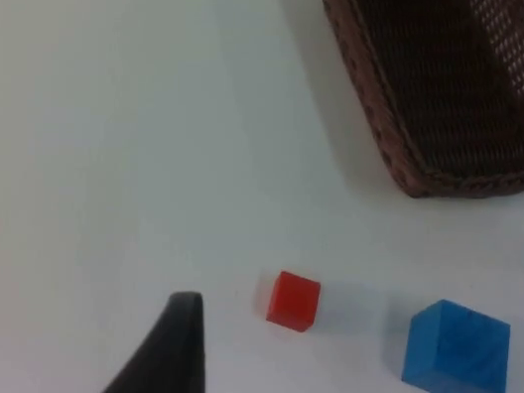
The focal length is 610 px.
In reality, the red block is 3.2 cm wide.
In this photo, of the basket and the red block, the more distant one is the basket.
